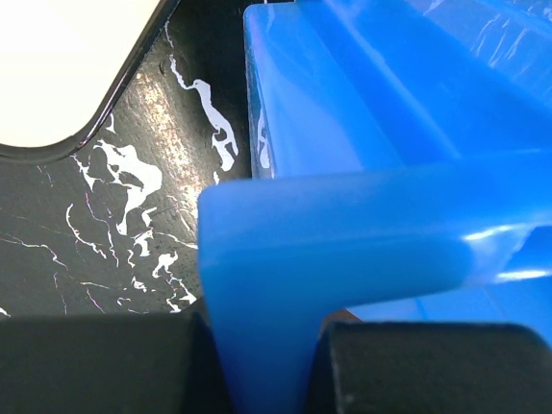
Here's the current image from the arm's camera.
Is the camera more than 40 centimeters away from the point at (x=118, y=86)? Reply YES or NO. NO
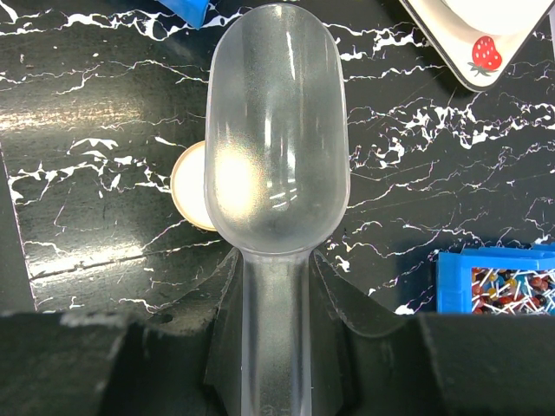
Is the camera more than 20 centimeters away from the point at (x=410, y=131)? Reply YES or NO. YES
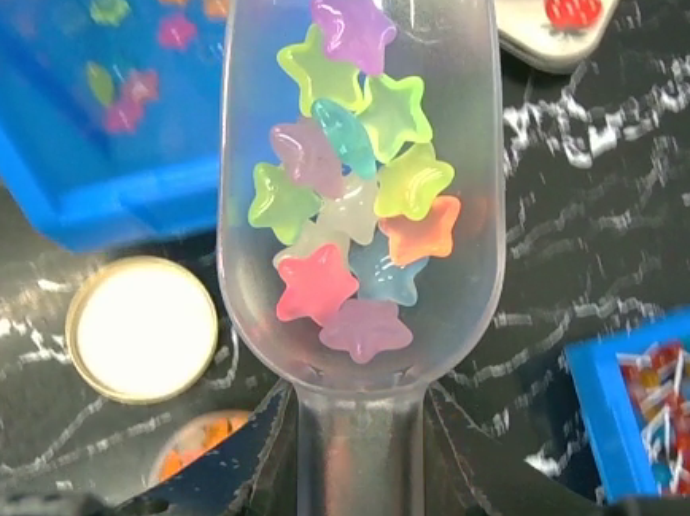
Is the camera more than 26 centimeters away from the point at (x=590, y=496)? Reply YES or NO. YES
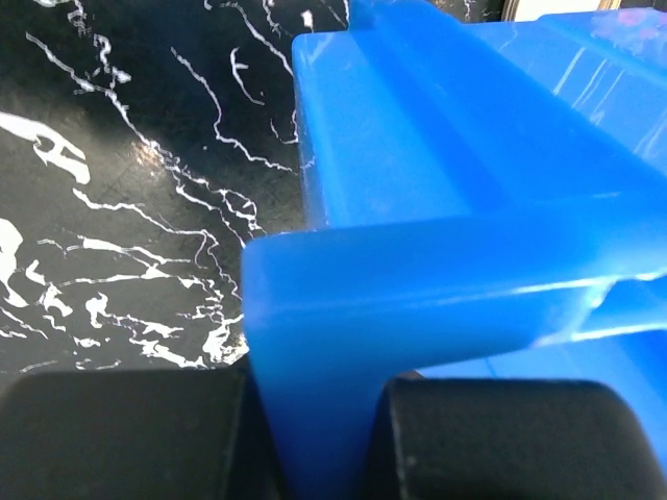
Is the camera more than 20 centimeters away from the point at (x=541, y=150)? Reply YES or NO. NO
